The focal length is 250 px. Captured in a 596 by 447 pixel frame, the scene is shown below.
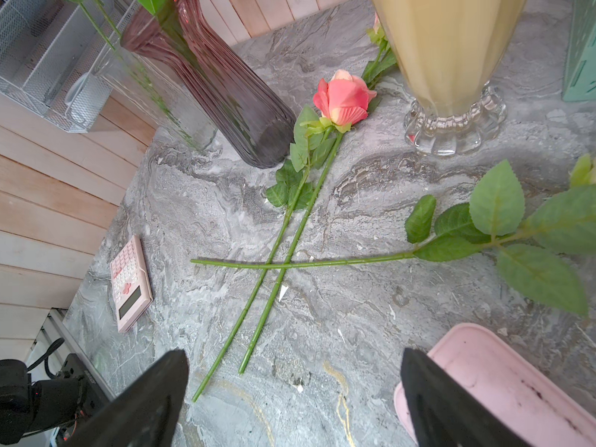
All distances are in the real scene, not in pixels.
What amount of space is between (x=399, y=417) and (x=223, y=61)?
355mm

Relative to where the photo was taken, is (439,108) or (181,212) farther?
(181,212)

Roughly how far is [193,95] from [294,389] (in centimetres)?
33.2

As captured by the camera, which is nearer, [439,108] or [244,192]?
[439,108]

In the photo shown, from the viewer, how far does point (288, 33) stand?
52.4cm

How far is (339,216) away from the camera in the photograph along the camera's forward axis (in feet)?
1.006

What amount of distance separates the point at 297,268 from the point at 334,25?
0.418 meters

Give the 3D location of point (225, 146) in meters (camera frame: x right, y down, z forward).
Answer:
(-0.144, -0.143, 0.492)

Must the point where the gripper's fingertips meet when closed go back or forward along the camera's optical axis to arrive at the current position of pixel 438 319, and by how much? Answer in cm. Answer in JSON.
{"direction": "forward", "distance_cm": 12.6}

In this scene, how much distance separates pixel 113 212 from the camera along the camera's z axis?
0.697m

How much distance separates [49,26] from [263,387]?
31.09 inches

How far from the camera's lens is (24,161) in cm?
54.5

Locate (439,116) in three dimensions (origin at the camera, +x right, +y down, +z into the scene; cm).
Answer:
(13.9, -9.9, 24.5)

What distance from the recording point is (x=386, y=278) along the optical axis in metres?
0.254

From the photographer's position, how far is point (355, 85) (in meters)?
0.280

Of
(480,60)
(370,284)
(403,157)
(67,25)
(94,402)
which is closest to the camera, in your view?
(480,60)

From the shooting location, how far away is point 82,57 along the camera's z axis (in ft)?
1.826

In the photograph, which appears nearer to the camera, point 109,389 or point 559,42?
point 559,42

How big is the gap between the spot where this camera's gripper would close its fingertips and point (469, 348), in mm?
154

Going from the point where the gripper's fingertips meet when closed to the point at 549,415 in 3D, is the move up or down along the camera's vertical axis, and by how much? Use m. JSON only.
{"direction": "down", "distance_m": 0.058}

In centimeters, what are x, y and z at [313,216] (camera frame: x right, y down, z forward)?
(2.0, -0.8, 32.6)

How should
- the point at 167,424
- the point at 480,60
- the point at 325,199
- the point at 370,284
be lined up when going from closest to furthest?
the point at 167,424
the point at 480,60
the point at 370,284
the point at 325,199

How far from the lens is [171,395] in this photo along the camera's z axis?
0.086 meters

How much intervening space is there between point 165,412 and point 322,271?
22.3cm

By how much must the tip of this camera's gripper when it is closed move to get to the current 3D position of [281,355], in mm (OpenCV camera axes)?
(-18, 88, 185)

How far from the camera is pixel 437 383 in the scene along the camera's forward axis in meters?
0.075

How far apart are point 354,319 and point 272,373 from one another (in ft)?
0.360
